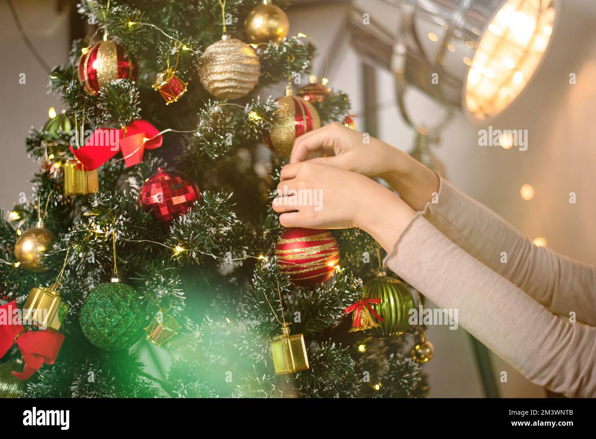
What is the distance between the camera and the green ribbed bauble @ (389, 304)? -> 26.7 in.
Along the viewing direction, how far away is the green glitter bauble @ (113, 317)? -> 23.6 in.
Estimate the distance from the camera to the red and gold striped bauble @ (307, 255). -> 24.9 in.
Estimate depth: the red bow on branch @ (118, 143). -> 25.2 in.
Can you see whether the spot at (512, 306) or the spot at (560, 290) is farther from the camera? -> The spot at (560, 290).
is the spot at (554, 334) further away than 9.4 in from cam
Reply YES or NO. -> YES.
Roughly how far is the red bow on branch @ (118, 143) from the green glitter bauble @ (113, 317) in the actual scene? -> 7.8 in.
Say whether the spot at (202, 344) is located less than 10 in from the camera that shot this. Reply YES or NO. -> NO.
